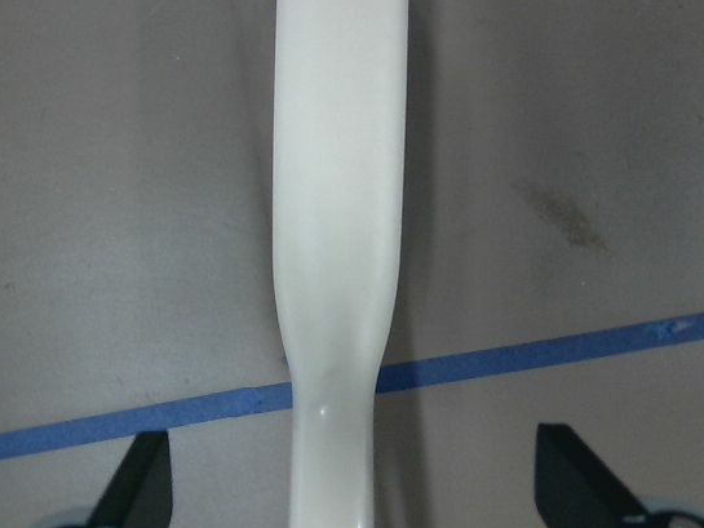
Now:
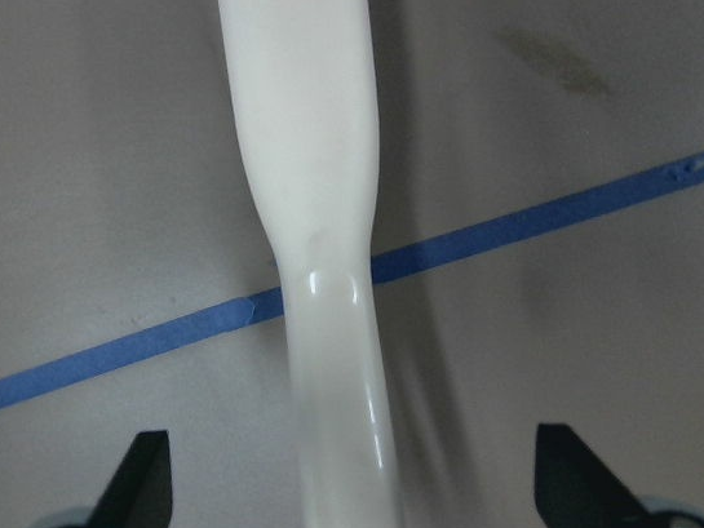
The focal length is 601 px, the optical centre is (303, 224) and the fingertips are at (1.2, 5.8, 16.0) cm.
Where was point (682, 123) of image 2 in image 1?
[670, 287]
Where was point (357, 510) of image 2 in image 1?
out of view
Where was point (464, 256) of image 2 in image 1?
[456, 379]
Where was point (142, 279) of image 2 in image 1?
[161, 357]
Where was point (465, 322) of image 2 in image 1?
[450, 439]
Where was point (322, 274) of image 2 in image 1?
[332, 407]
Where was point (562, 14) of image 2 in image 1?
[574, 174]
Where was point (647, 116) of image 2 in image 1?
[639, 276]
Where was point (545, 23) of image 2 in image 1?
[558, 180]
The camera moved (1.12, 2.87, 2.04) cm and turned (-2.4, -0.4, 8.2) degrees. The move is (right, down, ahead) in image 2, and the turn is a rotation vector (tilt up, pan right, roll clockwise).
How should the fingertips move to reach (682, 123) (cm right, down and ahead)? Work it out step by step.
Same point in image 1: (670, 287)
Lens distortion: small
Without the rotation = (670, 287) rotated by (2.4, 0.4, -8.2) degrees = (679, 209)
Parallax in y = 209 - 123 = 86 px
Pixels from centre = 209 - 224 = -15 px
Depth = (focal length * move down - pixels from centre * move ahead) / parallax = (601 * 2.87 - (-15) * 2.04) / 86 = (1724.87 - (-30.6)) / 86 = 1755.47 / 86 = 20.4 cm
Right of the camera = (x - centre x) * depth / focal length = (682 - 303) * 20.4 / 601 = 12.9 cm
Down from the camera = (y - centre y) * depth / focal length = (123 - 224) * 20.4 / 601 = -3.4 cm
Offset = (right, down, depth) - fingertips = (12.9, -3.4, 20.4) - (1.2, 5.8, 16.0) = (11.7, -9.2, 4.4) cm
Between the fingers? no
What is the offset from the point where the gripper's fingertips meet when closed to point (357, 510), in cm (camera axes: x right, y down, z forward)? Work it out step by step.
Same point in image 1: out of view, so can't triangulate
Depth by eye ~ 15.5 cm
Right of the camera = (x - centre x) * depth / focal length = (357 - 303) * 15.5 / 601 = 1.4 cm
Down from the camera = (y - centre y) * depth / focal length = (510 - 224) * 15.5 / 601 = 7.4 cm
Offset = (right, down, depth) - fingertips = (1.4, 7.4, 15.5) - (1.2, 5.8, 16.0) = (0.2, 1.6, -0.5) cm
Between the fingers? maybe
